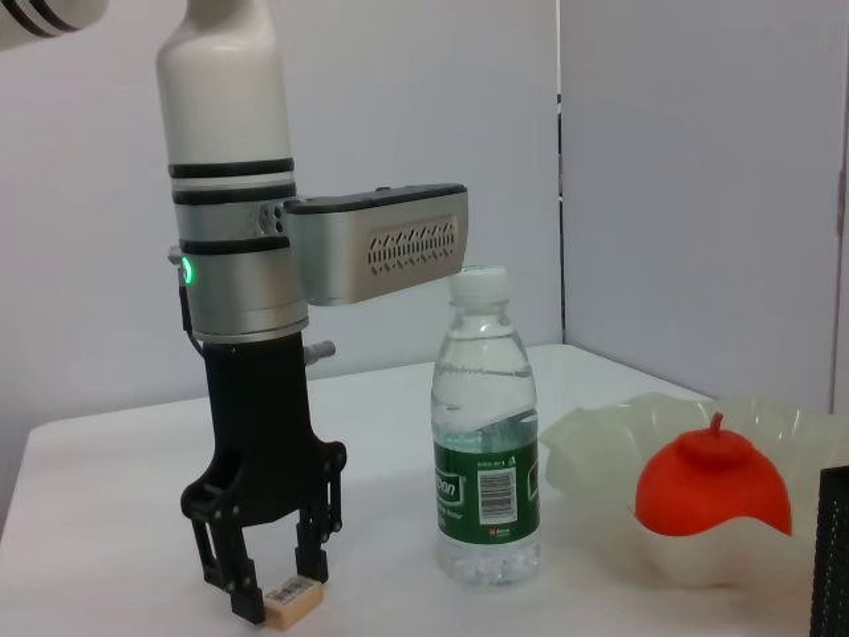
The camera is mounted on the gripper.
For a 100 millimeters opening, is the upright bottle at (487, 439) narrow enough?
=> Yes
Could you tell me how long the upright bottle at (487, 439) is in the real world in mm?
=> 180
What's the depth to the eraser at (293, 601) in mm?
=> 430
